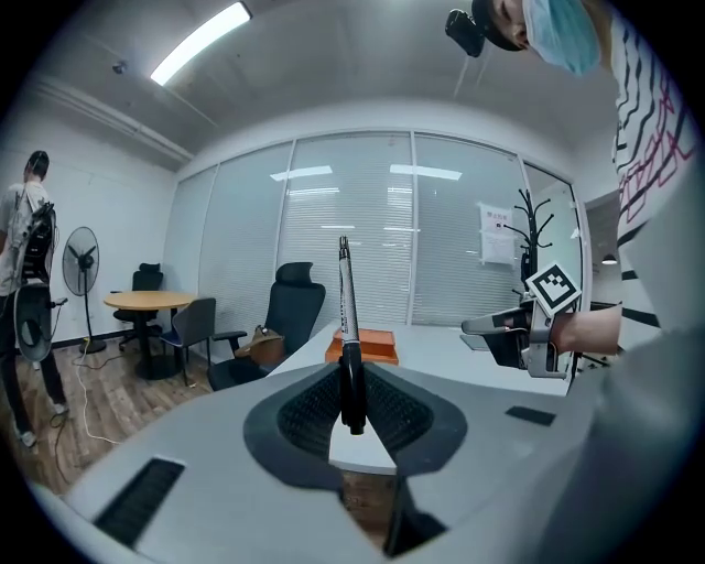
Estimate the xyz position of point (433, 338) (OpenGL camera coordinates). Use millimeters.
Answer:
(470, -327, -867)

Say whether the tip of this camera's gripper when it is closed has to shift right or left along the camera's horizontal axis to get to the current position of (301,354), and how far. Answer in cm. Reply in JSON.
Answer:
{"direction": "left", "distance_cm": 20.0}

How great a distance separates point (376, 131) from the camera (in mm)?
1180

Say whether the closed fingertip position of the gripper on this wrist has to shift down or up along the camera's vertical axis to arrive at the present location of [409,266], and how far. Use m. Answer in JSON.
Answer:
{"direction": "up", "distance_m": 0.166}

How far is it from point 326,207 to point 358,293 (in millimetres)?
723

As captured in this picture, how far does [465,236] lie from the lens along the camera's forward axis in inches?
43.17

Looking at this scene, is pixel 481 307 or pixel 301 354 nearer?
pixel 301 354

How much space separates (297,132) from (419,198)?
4.483 ft

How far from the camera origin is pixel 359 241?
1.213m

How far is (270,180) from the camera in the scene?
52.50 inches

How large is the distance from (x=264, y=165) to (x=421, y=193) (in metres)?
1.489

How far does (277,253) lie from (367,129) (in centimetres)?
137.1

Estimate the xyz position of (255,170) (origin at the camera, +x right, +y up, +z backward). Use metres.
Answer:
(-0.976, 1.135, -1.370)

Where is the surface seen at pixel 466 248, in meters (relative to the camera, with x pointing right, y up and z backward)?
(0.868, 0.250, -1.096)

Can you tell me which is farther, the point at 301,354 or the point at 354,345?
the point at 301,354

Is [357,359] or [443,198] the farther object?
[443,198]

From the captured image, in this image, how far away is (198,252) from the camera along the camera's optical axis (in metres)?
1.486

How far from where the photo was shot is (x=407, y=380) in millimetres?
77

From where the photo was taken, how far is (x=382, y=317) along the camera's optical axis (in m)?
1.190

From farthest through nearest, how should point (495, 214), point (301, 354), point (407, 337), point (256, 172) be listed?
point (256, 172)
point (495, 214)
point (407, 337)
point (301, 354)

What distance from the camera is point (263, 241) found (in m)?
1.332

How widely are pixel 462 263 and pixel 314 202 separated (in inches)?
49.18

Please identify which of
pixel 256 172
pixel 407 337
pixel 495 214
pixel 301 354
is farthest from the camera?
pixel 256 172

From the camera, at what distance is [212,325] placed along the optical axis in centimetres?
125.6

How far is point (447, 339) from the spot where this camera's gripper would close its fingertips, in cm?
95.4

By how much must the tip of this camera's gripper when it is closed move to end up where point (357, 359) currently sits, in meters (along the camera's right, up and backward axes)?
(-0.004, 0.002, 0.006)

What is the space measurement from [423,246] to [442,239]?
6.16 inches
